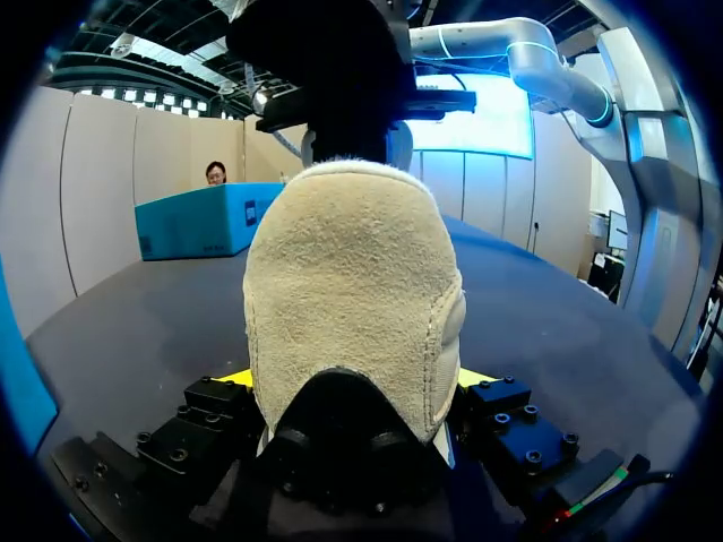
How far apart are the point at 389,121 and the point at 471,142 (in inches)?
67.25

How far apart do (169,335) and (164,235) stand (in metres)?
0.364

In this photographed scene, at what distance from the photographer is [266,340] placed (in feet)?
0.202

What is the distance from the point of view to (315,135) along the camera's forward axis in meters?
0.122

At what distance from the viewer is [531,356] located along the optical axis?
0.149 metres

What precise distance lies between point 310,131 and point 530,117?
70.28 inches

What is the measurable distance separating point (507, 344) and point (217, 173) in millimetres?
2084

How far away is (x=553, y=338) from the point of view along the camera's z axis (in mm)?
166

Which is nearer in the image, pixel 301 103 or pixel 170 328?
pixel 301 103

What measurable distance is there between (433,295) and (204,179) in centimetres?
281.8

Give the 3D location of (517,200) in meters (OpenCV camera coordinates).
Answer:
(1.544, -0.701, 1.932)

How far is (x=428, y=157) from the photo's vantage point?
78.59 inches

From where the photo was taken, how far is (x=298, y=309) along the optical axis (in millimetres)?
60

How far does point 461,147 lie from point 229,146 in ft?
8.118

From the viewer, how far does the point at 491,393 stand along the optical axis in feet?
0.205

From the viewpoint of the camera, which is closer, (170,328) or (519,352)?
(519,352)

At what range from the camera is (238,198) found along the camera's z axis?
0.425m

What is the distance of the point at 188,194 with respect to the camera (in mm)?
364

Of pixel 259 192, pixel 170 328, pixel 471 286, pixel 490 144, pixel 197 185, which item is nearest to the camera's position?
pixel 170 328

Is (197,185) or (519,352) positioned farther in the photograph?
(197,185)

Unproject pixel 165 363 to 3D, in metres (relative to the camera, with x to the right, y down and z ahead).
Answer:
(-0.158, 0.074, 0.134)

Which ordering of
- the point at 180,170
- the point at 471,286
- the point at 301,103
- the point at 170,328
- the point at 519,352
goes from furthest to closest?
the point at 180,170 > the point at 471,286 > the point at 170,328 > the point at 519,352 > the point at 301,103

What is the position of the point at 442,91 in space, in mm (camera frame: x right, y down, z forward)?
(43, -95, 94)
